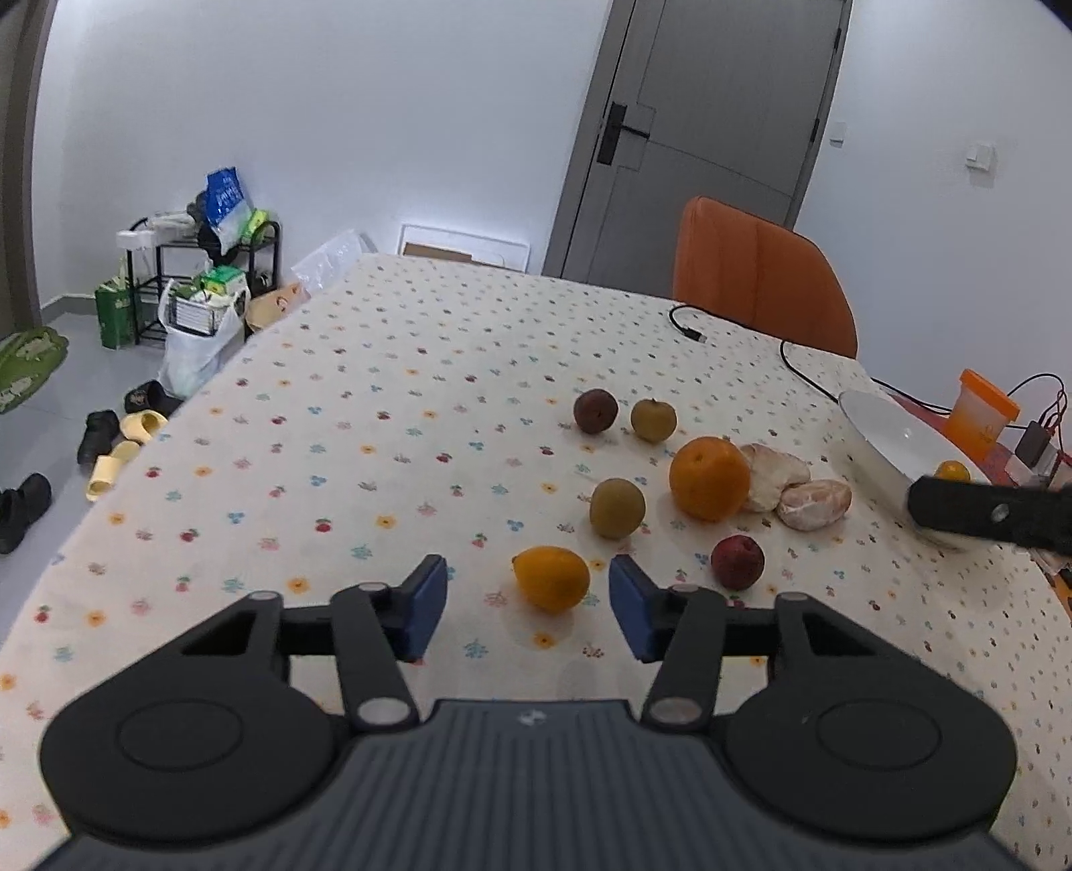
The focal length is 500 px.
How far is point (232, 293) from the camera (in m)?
1.332
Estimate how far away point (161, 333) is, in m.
1.601
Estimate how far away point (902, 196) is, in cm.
102.3
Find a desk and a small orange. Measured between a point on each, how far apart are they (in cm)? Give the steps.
Desk: at (376, 403), depth: about 26.9 cm
Small orange: at (551, 578), depth: about 17.2 cm
Gap in the image plane: about 11.8 cm
Depth gap = 26.9 - 17.2 = 9.7 cm
Straight-line distance = sqrt(gap in the image plane^2 + depth gap^2) = sqrt(11.8^2 + 9.7^2) = 15.3 cm
